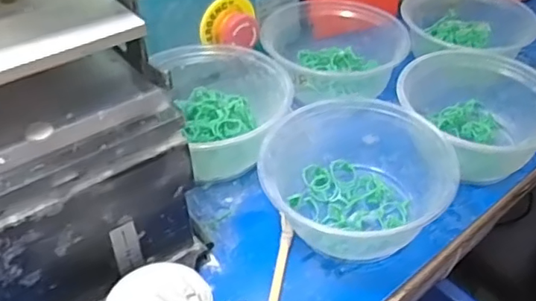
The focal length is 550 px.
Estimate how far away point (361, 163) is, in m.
0.376
